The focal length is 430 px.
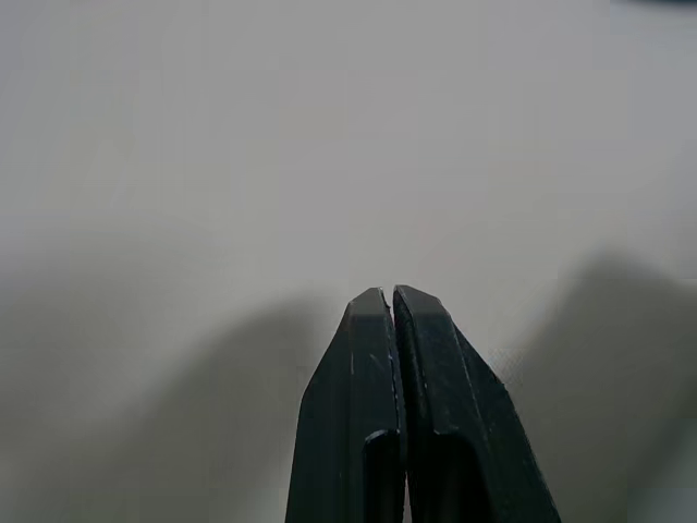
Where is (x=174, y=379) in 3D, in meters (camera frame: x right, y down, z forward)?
(-0.046, 0.031, 0.114)

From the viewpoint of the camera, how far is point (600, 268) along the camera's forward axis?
142mm

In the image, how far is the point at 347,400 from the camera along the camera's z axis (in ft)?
0.205

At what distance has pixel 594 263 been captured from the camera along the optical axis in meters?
0.143

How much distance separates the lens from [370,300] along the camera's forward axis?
3.43 inches

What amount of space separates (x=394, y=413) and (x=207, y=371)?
72 millimetres

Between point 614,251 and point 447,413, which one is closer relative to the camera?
point 447,413

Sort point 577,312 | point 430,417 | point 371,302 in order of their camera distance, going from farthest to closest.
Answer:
point 577,312
point 371,302
point 430,417

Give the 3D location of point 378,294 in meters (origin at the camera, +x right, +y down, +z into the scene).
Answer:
(0.006, 0.007, 0.090)

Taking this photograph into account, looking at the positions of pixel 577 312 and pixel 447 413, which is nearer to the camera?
pixel 447 413

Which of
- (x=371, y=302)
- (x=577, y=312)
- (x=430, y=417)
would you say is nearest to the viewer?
(x=430, y=417)

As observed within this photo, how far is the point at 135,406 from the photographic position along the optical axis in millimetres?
110

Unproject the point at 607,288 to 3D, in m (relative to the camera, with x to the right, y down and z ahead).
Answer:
(0.084, 0.008, 0.139)

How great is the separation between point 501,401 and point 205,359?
0.082 meters

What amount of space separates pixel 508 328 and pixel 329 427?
85 millimetres

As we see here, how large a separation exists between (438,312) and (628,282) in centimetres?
9.8

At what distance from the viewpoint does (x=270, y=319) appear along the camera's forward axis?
0.124 m

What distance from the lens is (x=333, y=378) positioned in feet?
0.219

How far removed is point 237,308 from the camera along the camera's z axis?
0.412 ft

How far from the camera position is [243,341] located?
0.121 metres

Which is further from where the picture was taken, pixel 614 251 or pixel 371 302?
pixel 614 251

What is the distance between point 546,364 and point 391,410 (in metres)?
0.081
